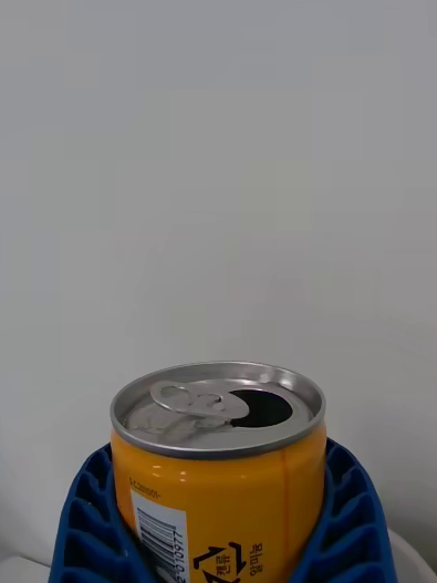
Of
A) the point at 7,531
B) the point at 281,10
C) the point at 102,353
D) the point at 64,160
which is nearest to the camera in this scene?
the point at 281,10

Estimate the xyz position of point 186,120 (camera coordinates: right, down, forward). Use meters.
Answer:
(-0.022, -0.115, 0.294)

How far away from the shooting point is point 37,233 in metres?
0.408

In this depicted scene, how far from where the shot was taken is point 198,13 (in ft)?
0.888

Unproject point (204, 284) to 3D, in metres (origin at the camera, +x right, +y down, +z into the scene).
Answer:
(-0.011, -0.005, 0.339)

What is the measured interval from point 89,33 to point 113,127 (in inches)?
2.49

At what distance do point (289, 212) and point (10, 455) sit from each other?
55.2cm

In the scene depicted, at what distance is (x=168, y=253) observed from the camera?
0.341 meters

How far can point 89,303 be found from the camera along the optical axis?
406 mm

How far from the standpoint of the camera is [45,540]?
672 mm

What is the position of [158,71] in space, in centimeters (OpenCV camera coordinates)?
(-4.0, -14.6, 29.1)

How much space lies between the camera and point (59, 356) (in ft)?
1.517

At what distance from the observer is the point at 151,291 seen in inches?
14.38

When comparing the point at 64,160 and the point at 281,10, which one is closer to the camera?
the point at 281,10

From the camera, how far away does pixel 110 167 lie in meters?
0.339

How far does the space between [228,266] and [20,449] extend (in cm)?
45.6

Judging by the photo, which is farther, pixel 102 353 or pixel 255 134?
pixel 102 353

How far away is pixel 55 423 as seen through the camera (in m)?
0.518

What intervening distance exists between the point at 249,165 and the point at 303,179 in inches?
1.45

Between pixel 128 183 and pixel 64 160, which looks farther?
pixel 64 160

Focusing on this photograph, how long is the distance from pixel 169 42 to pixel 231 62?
4.6 cm

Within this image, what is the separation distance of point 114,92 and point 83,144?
0.169 feet

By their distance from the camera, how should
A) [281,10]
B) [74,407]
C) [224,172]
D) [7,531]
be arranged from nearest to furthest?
1. [281,10]
2. [224,172]
3. [74,407]
4. [7,531]
